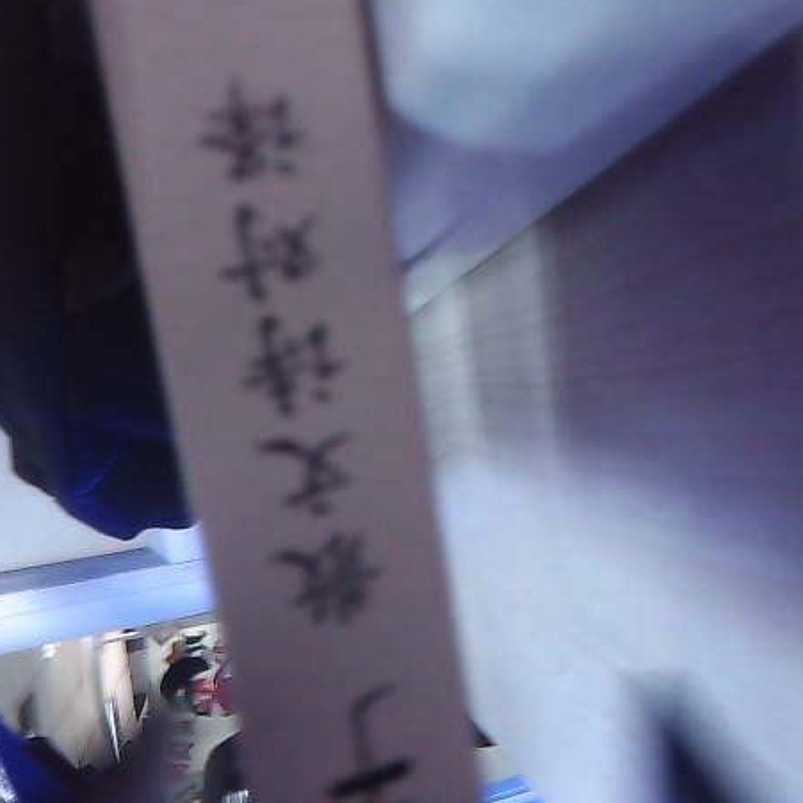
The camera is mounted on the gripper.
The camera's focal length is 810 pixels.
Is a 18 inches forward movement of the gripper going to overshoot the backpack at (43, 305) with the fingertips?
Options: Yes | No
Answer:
Yes
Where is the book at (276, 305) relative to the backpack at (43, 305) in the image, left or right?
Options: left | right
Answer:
right
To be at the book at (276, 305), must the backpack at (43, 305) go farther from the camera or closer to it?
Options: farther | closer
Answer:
closer
